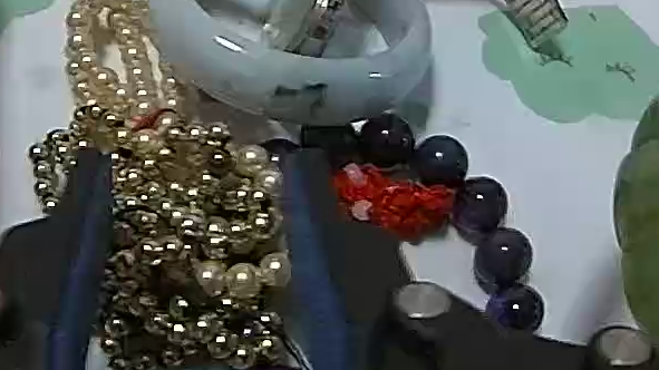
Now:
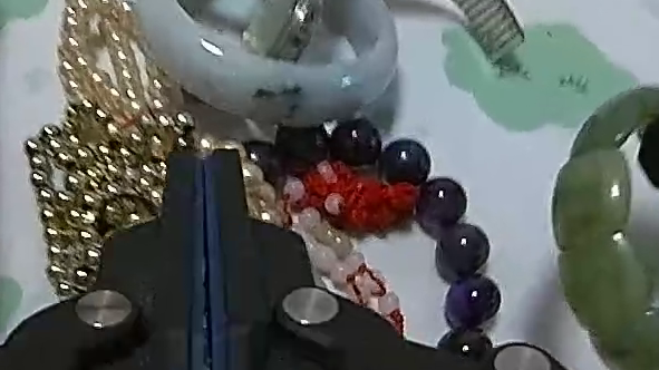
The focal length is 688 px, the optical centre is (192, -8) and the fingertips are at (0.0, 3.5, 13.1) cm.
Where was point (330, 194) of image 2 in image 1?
[358, 199]
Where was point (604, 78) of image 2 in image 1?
[652, 63]
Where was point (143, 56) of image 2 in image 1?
[155, 51]
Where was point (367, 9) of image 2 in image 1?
out of view
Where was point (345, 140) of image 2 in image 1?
[375, 139]
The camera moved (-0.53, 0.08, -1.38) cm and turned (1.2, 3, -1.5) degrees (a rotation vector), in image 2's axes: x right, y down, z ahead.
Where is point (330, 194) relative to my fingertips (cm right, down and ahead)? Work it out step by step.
Same point in image 1: (358, 199)
Lens distortion: significant, but it mostly cancels in the depth
Corrected for the turn = (358, 199) rotated by (-1.2, -3, 1.5) degrees = (316, 216)
Parallax in y = 216 - 194 = 22 px
Pixels from centre = 216 - (-8) = 224 px
Depth = (focal length · move down - pixels from centre · move ahead) / parallax = (688 · 0.08 - 224 · (-1.38)) / 22 = (55.04 - (-309.12)) / 22 = 364.16 / 22 = 16.6 cm
Right of the camera ≈ 3.5 cm
Down from the camera ≈ 5.1 cm
Offset = (right, down, depth) - fingertips = (3.5, 5.1, 16.6) - (0.0, 3.5, 13.1) = (3.5, 1.6, 3.5) cm
If I closed now, would that point be between the fingertips? no
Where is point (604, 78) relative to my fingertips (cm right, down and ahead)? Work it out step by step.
Same point in image 1: (652, 63)
Lens distortion: too large to triangulate
Depth ≈ 19.6 cm
Right of the camera ≈ 13.6 cm
Down from the camera ≈ 2.8 cm
Offset = (right, down, depth) - fingertips = (13.6, 2.8, 19.6) - (0.0, 3.5, 13.1) = (13.6, -0.7, 6.5) cm
If I closed now, would that point be between the fingertips? no
